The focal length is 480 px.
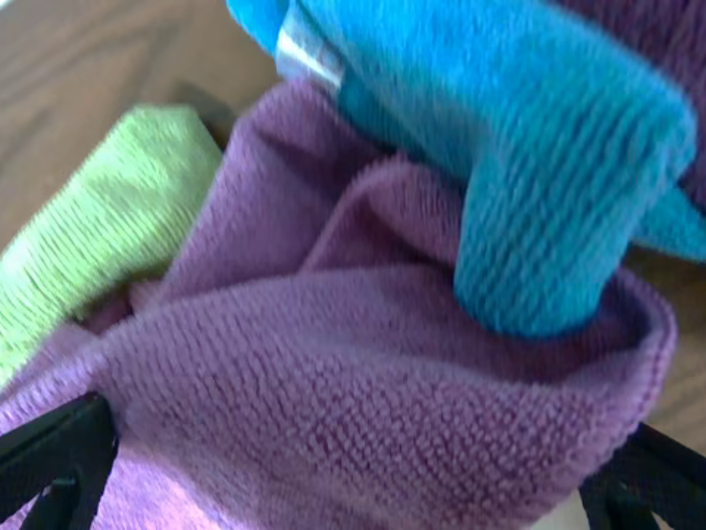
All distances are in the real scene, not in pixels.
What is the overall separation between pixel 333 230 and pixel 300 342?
0.146ft

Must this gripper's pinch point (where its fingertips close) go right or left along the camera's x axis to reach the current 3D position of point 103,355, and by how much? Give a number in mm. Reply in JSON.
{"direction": "left", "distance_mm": 46}

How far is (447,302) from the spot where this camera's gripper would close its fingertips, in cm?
3.6

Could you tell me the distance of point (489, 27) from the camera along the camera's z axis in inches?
3.20

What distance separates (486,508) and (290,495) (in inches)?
1.34

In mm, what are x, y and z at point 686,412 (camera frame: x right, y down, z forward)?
(93, 41, 134)

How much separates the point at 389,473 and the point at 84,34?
0.223 metres

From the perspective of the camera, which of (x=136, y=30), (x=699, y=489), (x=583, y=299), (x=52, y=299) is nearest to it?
(x=699, y=489)

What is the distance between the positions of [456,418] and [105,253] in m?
0.114

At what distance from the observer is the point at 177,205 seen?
147 mm

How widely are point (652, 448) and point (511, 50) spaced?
0.067 m

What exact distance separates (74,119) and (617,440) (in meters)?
0.228

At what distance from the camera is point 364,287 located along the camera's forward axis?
0.346ft

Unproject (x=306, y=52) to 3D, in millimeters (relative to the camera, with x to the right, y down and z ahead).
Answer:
(-13, -61, 137)

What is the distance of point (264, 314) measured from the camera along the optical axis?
9.7 centimetres

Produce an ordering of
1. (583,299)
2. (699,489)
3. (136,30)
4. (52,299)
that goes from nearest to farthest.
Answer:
(699,489), (583,299), (52,299), (136,30)

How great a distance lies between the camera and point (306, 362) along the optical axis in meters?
0.086

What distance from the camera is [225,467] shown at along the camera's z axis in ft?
0.282

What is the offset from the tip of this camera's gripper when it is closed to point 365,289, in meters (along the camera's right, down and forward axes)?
(0.006, -0.029, 0.010)

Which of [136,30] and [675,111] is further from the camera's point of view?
[136,30]

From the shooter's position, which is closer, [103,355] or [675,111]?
[675,111]

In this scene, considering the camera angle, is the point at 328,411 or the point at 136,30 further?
the point at 136,30

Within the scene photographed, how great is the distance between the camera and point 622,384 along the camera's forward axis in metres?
0.077

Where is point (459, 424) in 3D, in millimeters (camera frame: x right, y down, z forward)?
(17, 25, 77)

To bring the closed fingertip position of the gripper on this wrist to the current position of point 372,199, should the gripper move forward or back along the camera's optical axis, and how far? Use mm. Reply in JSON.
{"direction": "forward", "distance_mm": 28}

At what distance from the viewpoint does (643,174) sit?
0.070 metres

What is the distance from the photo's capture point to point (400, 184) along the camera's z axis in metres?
0.118
